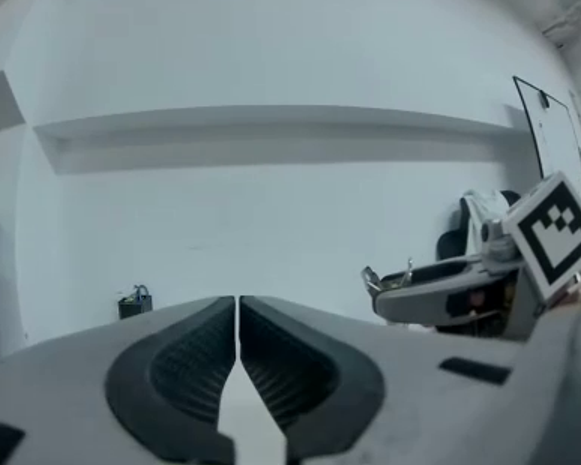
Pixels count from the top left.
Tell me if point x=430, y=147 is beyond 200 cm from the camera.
No.
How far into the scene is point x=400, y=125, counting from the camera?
90.2 cm.
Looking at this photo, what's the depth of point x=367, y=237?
89.5 cm.
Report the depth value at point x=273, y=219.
79.4 cm.
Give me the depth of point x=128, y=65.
46.4 cm.
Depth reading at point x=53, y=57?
36.3 cm.
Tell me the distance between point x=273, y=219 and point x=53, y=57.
105.3 cm.
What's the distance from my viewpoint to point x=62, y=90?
40.3 cm.
